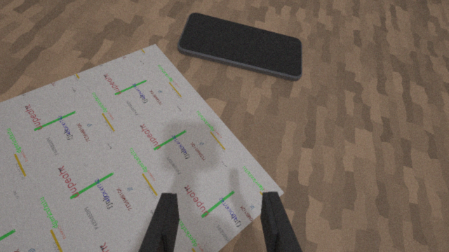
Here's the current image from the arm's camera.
Going straight from the phone located at 241,46 to the spot at 371,67 covers 0.17 m.
distance from the spot at 29,131 to the spot at 308,94 is roughly 0.27 m
Taking depth into account, the spot at 182,115 and the spot at 131,72 are 0.07 m apart.
The depth of the phone located at 241,46 is 0.29 m.
Seen from the camera, the spot at 131,72 lies at a depth of 0.25 m.
